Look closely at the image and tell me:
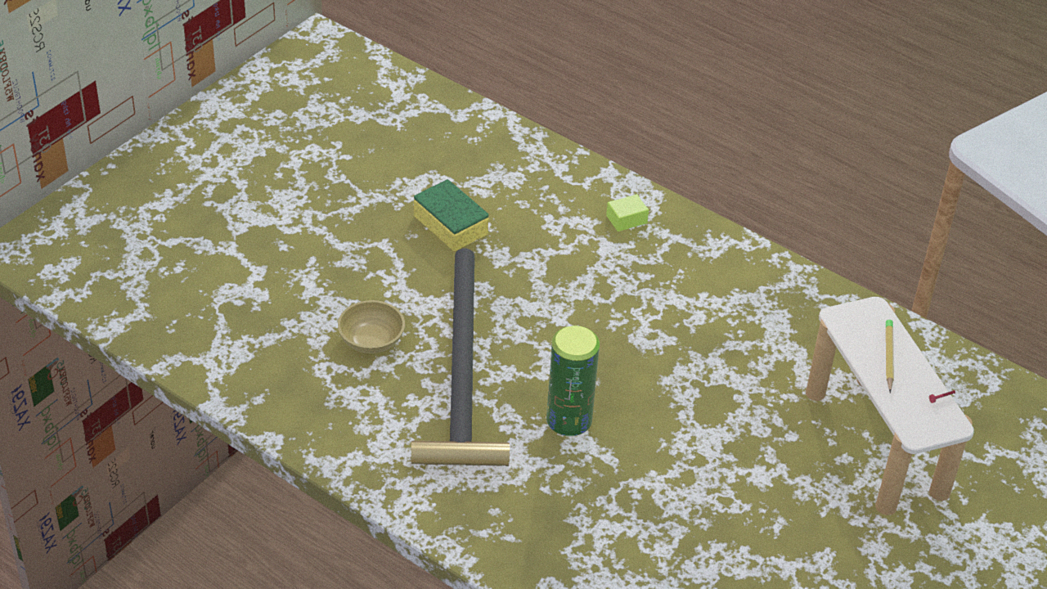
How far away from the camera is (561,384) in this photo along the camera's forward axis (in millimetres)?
2084

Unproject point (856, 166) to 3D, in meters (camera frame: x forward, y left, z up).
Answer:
(3.688, -0.656, 0.252)

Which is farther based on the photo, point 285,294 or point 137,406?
point 137,406

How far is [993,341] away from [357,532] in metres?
1.204

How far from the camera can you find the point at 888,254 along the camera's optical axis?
350.7 centimetres

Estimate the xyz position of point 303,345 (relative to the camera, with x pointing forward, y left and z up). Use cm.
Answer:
(223.1, 26.3, -6.1)

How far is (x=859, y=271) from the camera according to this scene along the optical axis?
3.471 m

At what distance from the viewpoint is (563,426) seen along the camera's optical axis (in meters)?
2.129

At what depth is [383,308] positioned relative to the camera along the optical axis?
2.252 metres

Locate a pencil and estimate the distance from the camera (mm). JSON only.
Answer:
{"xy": [889, 353], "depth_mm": 2079}

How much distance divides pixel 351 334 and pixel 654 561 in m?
0.476

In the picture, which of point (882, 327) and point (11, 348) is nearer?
point (882, 327)

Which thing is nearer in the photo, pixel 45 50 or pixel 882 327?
pixel 882 327

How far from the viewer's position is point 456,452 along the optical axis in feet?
6.852

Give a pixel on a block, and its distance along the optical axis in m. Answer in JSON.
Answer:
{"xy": [627, 213], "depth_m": 2.388}

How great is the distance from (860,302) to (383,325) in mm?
567

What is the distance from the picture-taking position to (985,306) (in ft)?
11.210

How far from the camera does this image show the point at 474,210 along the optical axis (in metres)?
2.363

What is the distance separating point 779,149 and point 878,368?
168.9 centimetres
